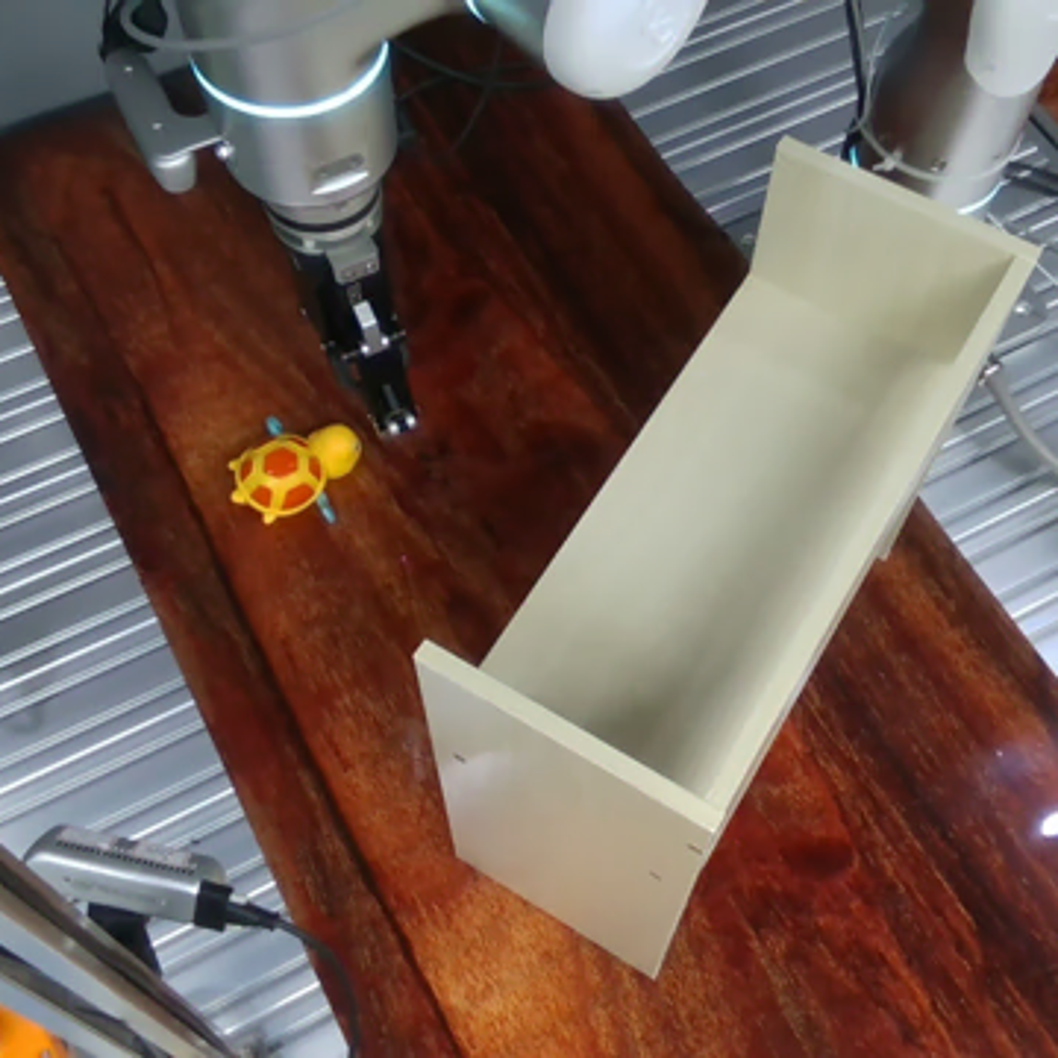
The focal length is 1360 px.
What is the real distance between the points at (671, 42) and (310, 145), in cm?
19.2
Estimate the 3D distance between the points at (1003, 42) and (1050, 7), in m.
0.04
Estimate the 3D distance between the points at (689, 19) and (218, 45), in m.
0.22
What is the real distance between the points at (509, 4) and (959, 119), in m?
0.47
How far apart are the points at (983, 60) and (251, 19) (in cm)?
53.1
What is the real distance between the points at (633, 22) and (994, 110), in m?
0.46
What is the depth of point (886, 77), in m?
1.01
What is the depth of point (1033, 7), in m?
0.88
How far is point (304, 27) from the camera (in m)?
0.63
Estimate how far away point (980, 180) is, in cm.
104.8
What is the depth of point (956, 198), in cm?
105.8
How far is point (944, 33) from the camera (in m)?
0.93
